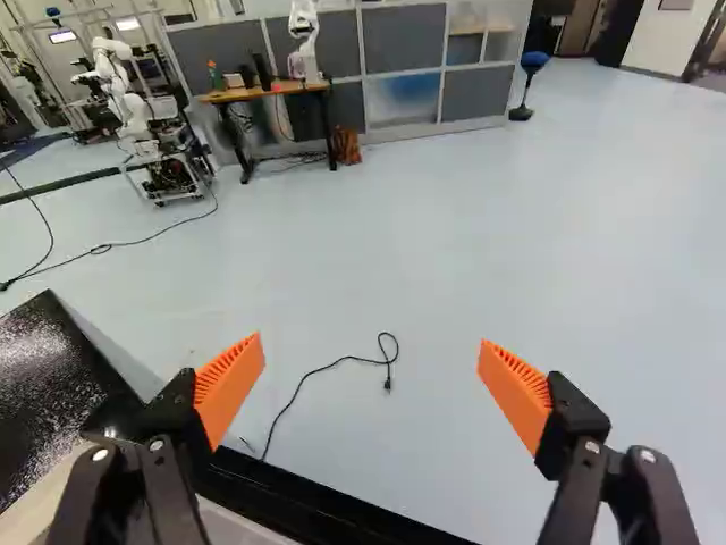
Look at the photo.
Input: What's the depth of the floor @ (408, 239) in this frame in m?
Output: That's 1.86 meters.
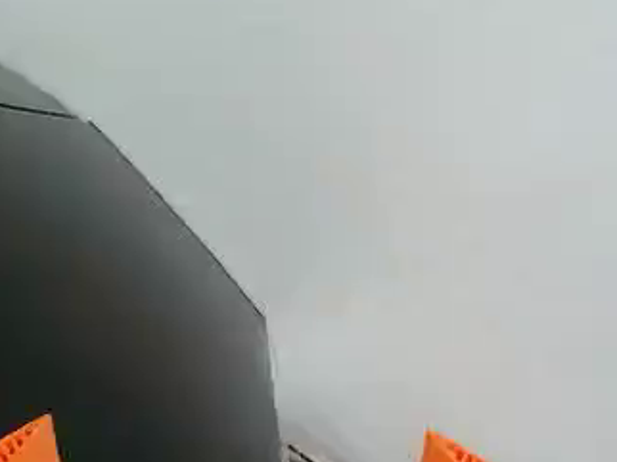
Input: What's the depth of pixel (284, 248) in this frame in m?
Output: That's 0.88 meters.
